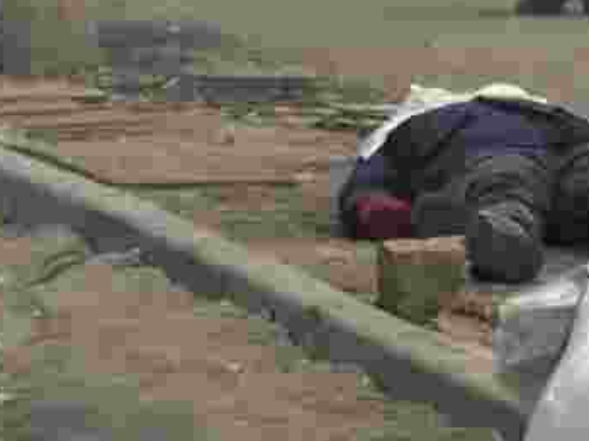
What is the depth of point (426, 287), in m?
10.500
